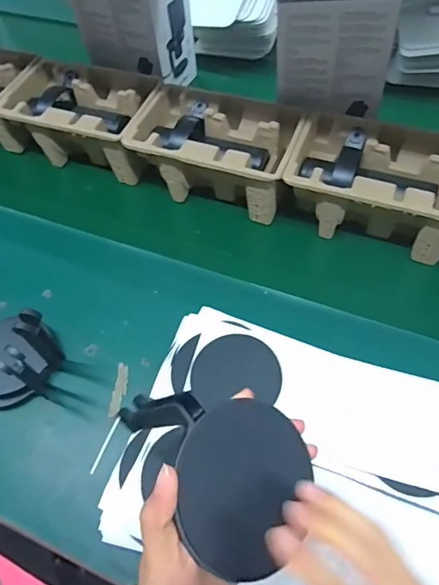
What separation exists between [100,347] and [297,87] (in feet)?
1.51

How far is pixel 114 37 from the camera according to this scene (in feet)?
2.26

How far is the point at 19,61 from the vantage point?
72.6 centimetres

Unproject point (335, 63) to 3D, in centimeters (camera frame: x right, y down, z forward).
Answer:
(15.9, -31.5, 58.5)

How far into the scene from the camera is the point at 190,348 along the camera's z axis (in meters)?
0.49

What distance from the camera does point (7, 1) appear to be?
1.18 m

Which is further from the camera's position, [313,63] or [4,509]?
[313,63]

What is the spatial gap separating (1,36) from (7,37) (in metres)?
0.02

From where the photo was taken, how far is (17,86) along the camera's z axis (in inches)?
27.03

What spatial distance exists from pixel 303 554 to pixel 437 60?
0.80 metres

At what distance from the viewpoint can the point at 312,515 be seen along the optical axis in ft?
0.79

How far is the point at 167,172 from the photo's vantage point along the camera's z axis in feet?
2.05

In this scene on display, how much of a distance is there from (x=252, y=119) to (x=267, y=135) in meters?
0.05

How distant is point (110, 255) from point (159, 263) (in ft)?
0.23

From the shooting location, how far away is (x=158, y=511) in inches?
9.78

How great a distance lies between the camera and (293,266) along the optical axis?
2.219ft

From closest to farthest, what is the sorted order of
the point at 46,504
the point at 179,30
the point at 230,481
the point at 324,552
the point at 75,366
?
the point at 324,552 < the point at 230,481 < the point at 46,504 < the point at 75,366 < the point at 179,30

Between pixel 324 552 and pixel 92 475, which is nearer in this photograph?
pixel 324 552

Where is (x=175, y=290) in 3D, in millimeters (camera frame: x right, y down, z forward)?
(-57, -3, 569)

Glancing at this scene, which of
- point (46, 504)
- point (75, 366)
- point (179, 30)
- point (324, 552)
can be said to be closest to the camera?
point (324, 552)

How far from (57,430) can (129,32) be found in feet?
1.95

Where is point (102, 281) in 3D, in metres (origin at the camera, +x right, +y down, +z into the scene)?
(-0.156, -0.016, 0.590)

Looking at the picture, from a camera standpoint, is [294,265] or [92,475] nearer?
[92,475]
